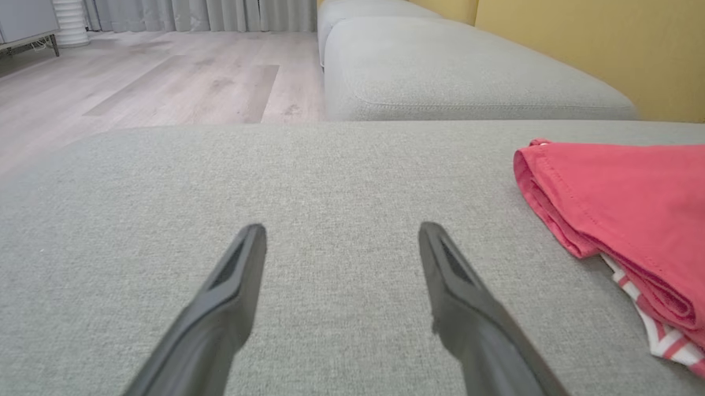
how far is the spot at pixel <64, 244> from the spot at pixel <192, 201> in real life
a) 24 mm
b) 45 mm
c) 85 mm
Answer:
c
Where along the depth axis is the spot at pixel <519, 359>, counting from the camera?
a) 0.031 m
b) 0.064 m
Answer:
b
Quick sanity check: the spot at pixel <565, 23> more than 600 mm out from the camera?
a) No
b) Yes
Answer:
b
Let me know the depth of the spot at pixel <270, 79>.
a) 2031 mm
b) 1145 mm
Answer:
a
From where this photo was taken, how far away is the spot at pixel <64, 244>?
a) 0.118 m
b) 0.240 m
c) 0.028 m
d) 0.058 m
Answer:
b
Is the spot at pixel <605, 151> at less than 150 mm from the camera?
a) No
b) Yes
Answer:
a
